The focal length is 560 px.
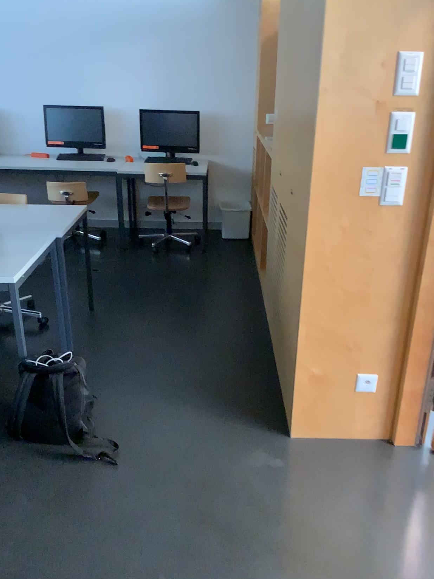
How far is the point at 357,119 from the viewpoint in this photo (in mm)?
2087

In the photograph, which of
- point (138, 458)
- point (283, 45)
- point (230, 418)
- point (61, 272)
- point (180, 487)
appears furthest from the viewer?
point (61, 272)

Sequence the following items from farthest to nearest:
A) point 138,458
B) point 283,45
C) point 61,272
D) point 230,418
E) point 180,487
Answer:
point 61,272 > point 283,45 > point 230,418 > point 138,458 > point 180,487

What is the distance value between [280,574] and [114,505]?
687mm

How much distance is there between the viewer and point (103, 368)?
3.18 metres

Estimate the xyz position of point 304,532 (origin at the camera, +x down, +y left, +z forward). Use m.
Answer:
(0.89, -0.32, 2.04)

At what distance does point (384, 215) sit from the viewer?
2.21 metres

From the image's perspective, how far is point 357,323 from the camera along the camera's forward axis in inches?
93.9

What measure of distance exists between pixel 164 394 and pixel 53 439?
0.64 metres

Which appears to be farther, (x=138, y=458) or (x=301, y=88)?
(x=301, y=88)

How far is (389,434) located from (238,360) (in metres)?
1.03

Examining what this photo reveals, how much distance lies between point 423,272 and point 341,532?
3.44ft

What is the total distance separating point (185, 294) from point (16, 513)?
2351mm

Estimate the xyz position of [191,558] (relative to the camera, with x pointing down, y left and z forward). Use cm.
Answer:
(93, 9, 193)

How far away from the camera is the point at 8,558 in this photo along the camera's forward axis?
1926 millimetres

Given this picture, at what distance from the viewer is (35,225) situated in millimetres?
3214

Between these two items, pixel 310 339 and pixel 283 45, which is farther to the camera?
pixel 283 45

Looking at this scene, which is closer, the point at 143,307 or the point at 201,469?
the point at 201,469

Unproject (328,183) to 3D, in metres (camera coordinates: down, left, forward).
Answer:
(-0.41, -0.43, 2.18)

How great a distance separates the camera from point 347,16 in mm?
1970

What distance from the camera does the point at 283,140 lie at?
10.3 feet

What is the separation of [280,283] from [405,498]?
132 cm

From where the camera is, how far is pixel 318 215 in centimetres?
223
